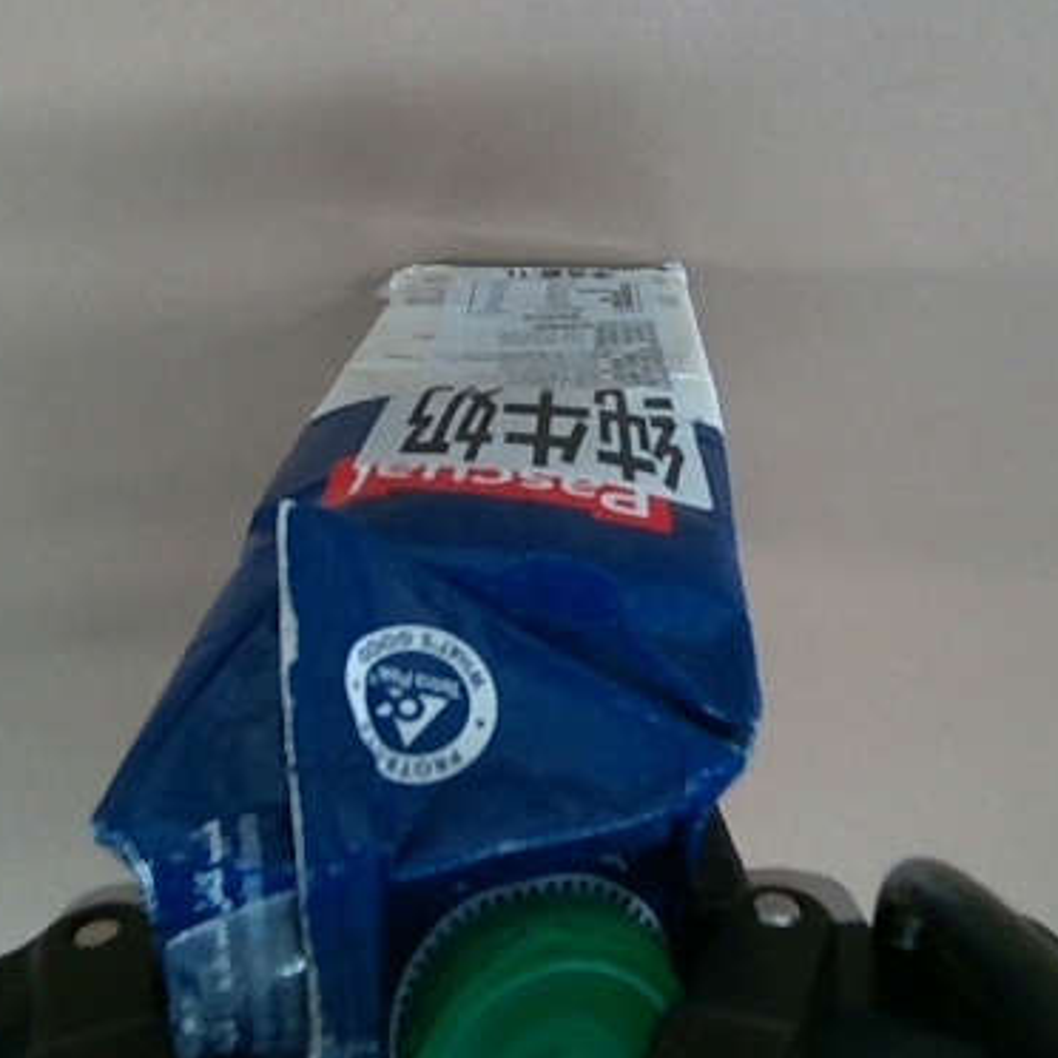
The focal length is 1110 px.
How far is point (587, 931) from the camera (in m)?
0.106
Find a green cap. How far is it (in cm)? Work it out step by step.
Pixel: (538, 985)
Opposite edges: (405, 982), (678, 982)
Size in pixels = 678 - 405 = 273 px
Real size: about 2.6 cm
Depth = focal length * real size / size in pixels = 1110 * 2.6 / 273 = 10.6 cm
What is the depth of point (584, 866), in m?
0.110
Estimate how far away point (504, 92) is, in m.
0.268
